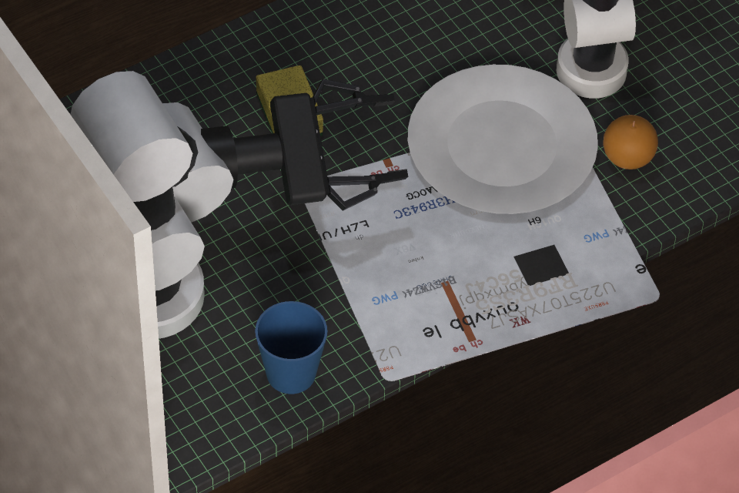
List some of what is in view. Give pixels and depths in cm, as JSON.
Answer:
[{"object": "plate", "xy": [503, 139], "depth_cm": 341.5}]

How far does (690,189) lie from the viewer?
3382mm

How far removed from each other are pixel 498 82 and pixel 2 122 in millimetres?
827

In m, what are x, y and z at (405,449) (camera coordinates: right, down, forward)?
(0.056, 0.319, 4.031)

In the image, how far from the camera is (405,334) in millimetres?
3232

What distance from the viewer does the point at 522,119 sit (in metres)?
3.436

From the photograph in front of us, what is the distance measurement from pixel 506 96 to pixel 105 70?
120.3 cm

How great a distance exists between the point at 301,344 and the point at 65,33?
1481 mm

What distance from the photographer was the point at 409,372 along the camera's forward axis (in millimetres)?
3199

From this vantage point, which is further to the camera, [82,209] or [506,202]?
[506,202]

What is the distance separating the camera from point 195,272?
10.626ft

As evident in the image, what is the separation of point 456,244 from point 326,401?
294 millimetres

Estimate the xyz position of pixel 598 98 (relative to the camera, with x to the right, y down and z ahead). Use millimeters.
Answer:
(309, -199, 3468)

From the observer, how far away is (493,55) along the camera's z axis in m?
3.507

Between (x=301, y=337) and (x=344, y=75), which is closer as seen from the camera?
(x=301, y=337)

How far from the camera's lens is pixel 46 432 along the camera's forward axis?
134.60 inches

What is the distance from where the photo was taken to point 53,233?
290.4 cm

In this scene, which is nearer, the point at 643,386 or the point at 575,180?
the point at 575,180
